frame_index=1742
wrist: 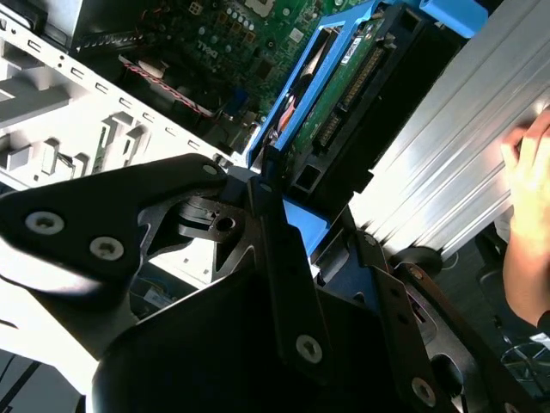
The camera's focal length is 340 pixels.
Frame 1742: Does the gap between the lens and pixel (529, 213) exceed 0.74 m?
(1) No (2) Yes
(1) No
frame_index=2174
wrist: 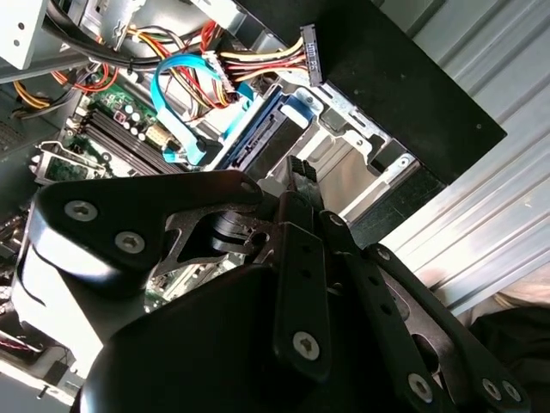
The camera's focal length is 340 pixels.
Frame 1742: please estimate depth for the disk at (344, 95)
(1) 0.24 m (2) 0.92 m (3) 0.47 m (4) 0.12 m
(4) 0.12 m
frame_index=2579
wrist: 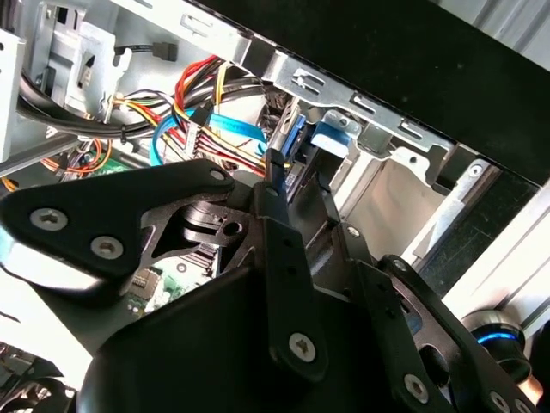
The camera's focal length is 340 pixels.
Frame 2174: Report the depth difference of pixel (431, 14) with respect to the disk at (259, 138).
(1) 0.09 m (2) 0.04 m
(1) 0.09 m
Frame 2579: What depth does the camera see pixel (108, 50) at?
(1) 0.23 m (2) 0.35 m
(1) 0.23 m
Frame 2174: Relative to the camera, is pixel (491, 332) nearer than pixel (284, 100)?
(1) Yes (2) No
(2) No
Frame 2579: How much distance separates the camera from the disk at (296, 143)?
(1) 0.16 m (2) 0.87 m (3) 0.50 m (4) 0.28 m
(1) 0.16 m
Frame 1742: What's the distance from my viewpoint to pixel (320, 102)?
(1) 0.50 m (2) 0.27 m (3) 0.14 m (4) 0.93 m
(3) 0.14 m
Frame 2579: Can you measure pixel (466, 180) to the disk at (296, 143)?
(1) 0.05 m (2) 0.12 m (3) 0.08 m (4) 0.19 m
(3) 0.08 m
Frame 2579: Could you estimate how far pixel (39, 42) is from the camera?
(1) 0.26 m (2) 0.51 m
(1) 0.26 m
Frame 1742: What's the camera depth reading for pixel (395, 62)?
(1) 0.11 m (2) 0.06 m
(1) 0.11 m
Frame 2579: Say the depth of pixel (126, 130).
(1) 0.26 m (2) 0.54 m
(1) 0.26 m
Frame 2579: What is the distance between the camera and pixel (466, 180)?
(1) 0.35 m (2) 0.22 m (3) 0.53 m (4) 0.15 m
(4) 0.15 m
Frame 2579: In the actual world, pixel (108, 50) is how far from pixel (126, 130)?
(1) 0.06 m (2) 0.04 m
(1) 0.06 m
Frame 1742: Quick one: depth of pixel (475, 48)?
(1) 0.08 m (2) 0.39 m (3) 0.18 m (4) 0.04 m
(2) 0.39 m
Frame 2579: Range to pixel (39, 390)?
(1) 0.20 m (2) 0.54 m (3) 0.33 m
(3) 0.33 m
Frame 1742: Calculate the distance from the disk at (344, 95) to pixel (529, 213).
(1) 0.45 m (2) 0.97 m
(1) 0.45 m
